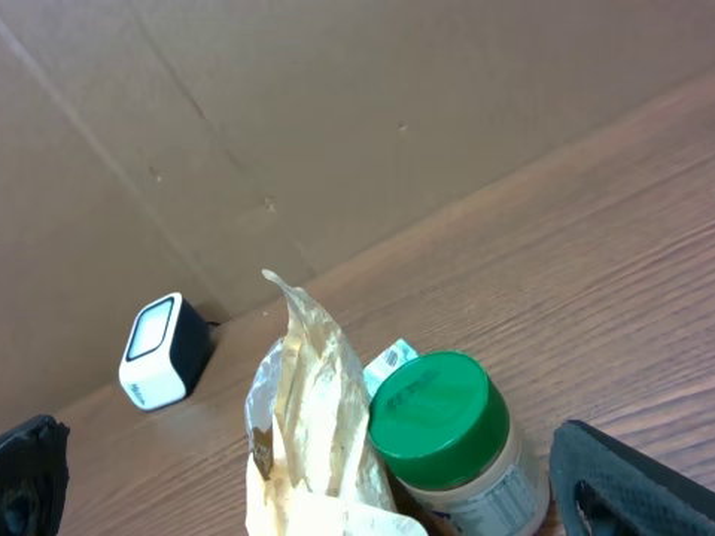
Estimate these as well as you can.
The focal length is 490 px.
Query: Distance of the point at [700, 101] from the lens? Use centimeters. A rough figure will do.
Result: 50
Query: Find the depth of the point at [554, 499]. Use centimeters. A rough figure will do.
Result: 25
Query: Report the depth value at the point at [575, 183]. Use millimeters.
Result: 501
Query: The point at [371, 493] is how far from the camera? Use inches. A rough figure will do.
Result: 9
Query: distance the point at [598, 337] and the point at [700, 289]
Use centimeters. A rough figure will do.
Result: 7
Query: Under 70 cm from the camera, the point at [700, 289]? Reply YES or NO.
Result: YES
